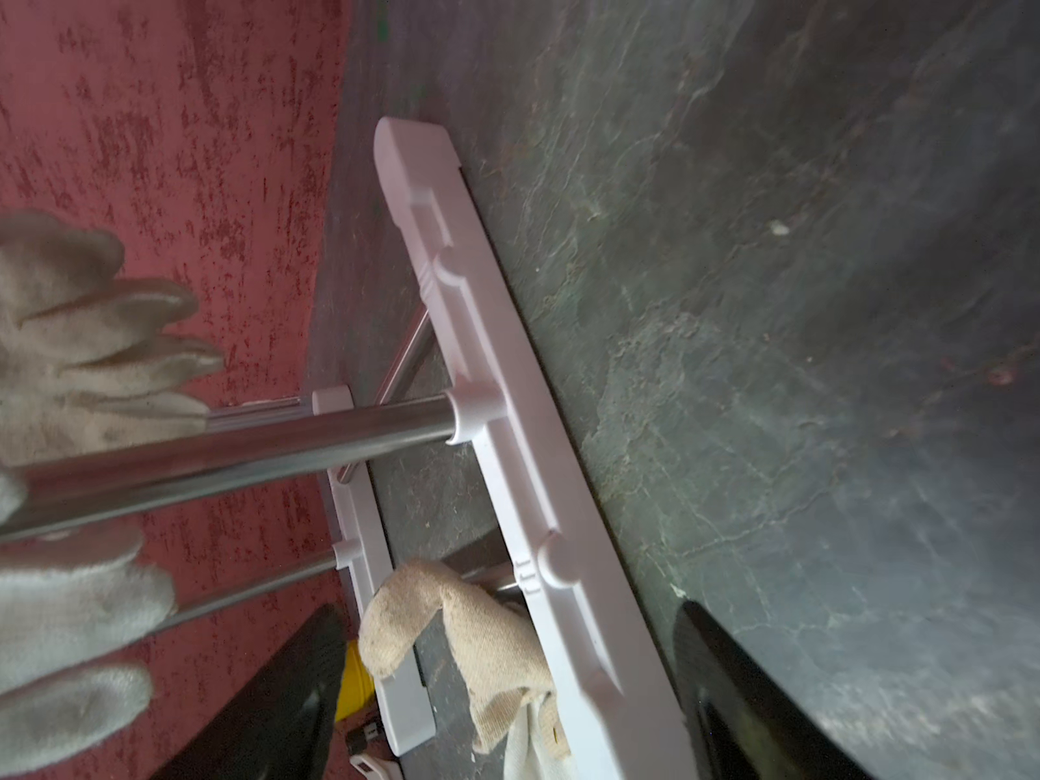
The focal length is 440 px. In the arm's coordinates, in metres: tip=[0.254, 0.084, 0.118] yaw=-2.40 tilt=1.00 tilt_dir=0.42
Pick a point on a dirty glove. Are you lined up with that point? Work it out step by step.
Dirty glove: pixel (9, 613)
Going straight down, the gripper lands at: (763, 503)
Error right in the image ≈ -0.114 m
Error up in the image ≈ -0.024 m
Image right, in the arm's axes = (cos(yaw), sin(yaw)) = (cos(-2.40), sin(-2.40)) = (-0.737, -0.675)
Image up, in the arm's axes = (-sin(yaw), cos(yaw)) = (0.675, -0.737)
Move = error right × image right + error up × image up = -0.114 × (-0.737, -0.675) + (-0.024) × (0.675, -0.737) = (0.068, 0.095) m
Target = tip + move = (0.254, 0.084) + (0.068, 0.095) = (0.322, 0.179) m
Distance to move = √(0.068² + 0.095²) = 0.117 m
Lined up (within 0.02 m)? 0.117 ≥ 0.02, so no
